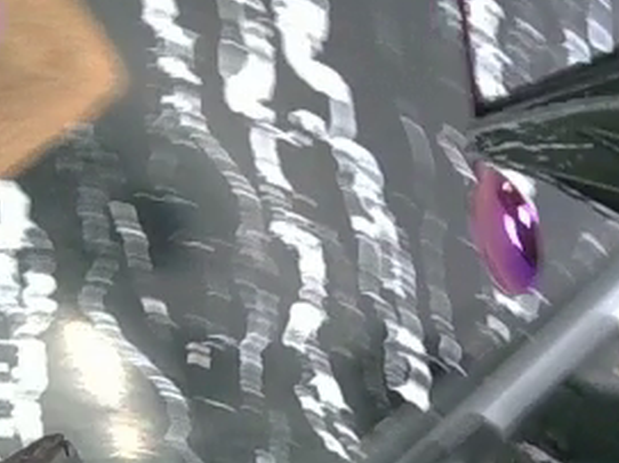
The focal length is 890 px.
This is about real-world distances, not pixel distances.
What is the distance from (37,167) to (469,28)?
0.895ft

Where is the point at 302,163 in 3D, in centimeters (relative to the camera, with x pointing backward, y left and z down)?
(-39.7, 0.3, -2.9)

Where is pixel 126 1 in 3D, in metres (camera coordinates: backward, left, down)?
(-0.328, 0.065, -0.081)

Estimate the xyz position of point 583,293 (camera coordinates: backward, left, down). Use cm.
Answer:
(-60.3, -18.6, 4.2)

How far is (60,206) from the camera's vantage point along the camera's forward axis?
12.11 inches

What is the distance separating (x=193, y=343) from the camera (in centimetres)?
35.1

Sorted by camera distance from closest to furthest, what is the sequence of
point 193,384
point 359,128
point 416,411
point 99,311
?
1. point 99,311
2. point 193,384
3. point 359,128
4. point 416,411

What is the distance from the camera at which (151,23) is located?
0.337 meters

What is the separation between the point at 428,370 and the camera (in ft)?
1.543

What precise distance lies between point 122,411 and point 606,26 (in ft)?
1.440

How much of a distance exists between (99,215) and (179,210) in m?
0.036

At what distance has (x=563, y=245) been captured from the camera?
0.576 m

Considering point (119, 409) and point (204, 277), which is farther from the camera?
point (204, 277)

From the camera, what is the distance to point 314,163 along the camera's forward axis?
40.2cm

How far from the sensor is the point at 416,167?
18.07 inches

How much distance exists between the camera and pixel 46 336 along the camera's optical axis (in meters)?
0.303

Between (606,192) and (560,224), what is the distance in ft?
1.018

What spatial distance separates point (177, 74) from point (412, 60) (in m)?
0.150

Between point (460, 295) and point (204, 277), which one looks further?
point (460, 295)

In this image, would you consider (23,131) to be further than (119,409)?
No

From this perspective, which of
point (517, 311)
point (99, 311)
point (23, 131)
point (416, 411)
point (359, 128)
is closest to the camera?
point (23, 131)

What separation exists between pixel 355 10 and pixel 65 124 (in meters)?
0.184

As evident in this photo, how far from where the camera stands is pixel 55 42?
0.270 meters
